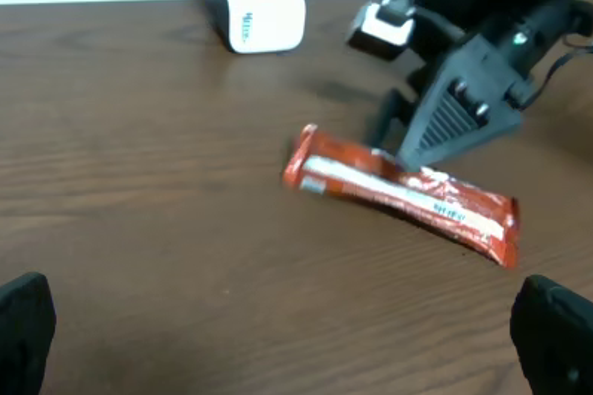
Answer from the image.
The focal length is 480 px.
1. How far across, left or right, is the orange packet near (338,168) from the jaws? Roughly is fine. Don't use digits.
right by four centimetres
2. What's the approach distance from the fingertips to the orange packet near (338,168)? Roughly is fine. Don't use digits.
twenty-five centimetres
